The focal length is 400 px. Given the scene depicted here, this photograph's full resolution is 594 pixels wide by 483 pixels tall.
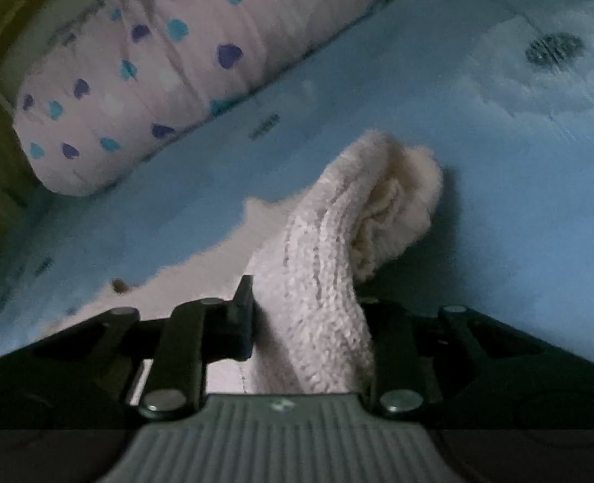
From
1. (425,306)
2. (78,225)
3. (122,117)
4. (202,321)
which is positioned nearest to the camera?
(202,321)

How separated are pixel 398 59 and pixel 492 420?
422 mm

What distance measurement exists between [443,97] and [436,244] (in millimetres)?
151

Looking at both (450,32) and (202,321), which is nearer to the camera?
(202,321)

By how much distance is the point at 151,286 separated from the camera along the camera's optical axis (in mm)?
362

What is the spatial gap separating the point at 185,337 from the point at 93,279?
0.502 m

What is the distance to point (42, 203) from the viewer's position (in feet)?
4.121

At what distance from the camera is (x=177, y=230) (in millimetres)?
447

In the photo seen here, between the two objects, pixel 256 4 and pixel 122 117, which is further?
pixel 122 117

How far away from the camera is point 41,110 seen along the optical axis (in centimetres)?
70.3

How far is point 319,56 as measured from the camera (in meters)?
0.580

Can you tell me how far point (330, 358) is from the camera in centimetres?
9.1

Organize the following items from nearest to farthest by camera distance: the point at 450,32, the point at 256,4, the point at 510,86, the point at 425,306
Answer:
the point at 425,306 → the point at 510,86 → the point at 450,32 → the point at 256,4

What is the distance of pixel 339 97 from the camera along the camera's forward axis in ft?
1.414

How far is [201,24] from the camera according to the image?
56.0 centimetres

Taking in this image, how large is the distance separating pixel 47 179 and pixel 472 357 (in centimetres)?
96.6

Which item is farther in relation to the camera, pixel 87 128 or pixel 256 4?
pixel 87 128

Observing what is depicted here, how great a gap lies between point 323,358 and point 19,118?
948mm

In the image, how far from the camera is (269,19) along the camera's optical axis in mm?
550

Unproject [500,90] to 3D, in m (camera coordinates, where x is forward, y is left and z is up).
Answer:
(0.254, -0.151, 0.105)

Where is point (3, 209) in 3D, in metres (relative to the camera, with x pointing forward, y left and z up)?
(1.176, 1.053, 0.076)

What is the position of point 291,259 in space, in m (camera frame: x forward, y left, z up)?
(0.110, 0.002, -0.005)

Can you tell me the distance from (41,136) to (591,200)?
3.016 ft
